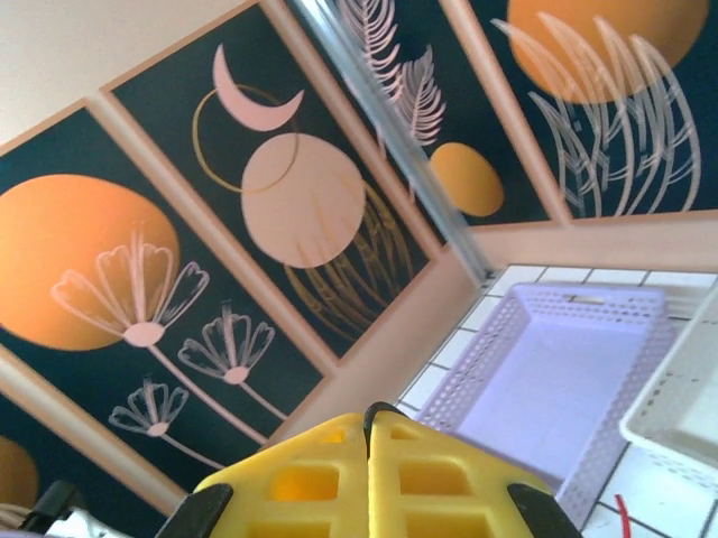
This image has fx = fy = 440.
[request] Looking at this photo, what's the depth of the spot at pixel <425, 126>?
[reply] 0.871 m
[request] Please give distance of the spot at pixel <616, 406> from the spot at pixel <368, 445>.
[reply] 0.546 m
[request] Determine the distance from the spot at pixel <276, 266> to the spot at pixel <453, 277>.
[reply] 0.433 m
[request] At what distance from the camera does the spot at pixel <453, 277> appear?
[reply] 1.034 m
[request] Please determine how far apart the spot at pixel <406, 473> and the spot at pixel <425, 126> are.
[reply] 0.872 m
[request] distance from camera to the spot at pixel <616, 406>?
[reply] 0.513 m
